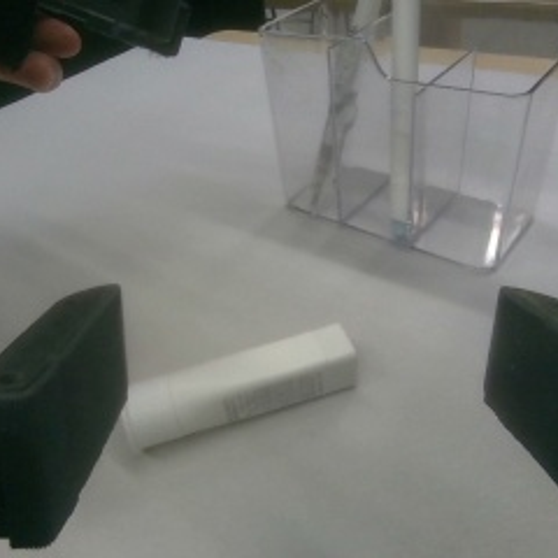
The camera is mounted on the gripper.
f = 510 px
What's the span of the white tube at <291, 370> along its longest direction? Use a full sentence.
Measured end to end, the white tube at <291, 370> is approximately 0.087 m.
What is the distance between the white tube at <291, 370> and the organizer at <412, 154>, measured point to point? Use a full sentence.
Going straight from the white tube at <291, 370> to the organizer at <412, 154> covers 0.112 m.
Can I get the width of the white tube at <291, 370>? Use a full sentence.
The span of the white tube at <291, 370> from edge to edge is 0.024 m.
